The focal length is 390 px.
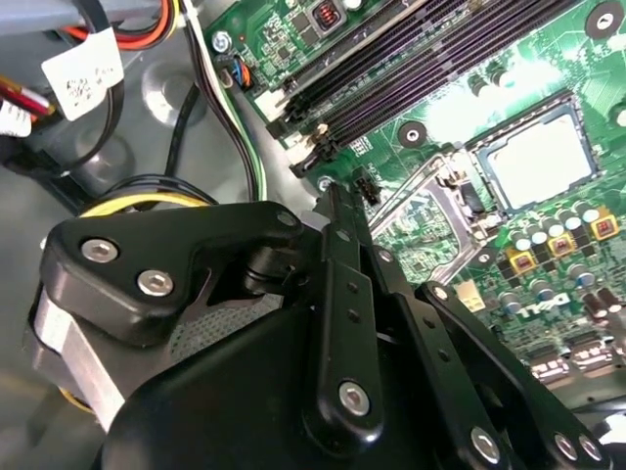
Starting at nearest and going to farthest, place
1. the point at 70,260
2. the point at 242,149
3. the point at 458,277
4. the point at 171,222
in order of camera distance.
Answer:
1. the point at 70,260
2. the point at 171,222
3. the point at 242,149
4. the point at 458,277

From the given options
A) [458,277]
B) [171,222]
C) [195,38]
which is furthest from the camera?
[458,277]

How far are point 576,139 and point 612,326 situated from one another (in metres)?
0.110

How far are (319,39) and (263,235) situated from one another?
0.291ft

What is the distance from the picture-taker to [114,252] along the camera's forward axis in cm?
7.3

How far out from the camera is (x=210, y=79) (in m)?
0.152

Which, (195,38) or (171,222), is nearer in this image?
(171,222)

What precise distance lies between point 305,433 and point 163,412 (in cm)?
2.2

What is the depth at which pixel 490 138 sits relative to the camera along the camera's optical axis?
0.526 ft

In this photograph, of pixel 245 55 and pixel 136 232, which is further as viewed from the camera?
pixel 245 55

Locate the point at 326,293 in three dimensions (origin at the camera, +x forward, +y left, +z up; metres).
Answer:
(0.087, -0.003, -0.014)

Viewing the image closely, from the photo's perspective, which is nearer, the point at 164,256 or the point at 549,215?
the point at 164,256

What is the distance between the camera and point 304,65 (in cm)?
15.4

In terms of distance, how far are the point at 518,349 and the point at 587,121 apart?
134 mm

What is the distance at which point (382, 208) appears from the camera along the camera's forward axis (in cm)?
18.5

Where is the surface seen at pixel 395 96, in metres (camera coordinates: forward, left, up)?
(0.154, -0.033, 0.054)

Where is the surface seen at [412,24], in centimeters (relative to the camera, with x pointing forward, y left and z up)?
(13.8, -3.6, 7.4)

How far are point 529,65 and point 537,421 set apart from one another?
0.128 meters

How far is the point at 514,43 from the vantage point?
0.470 feet

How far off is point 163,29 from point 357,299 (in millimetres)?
111

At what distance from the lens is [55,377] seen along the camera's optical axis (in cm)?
8.0

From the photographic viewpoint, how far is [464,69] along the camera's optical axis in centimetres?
14.4

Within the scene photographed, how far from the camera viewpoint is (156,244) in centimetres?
8.0
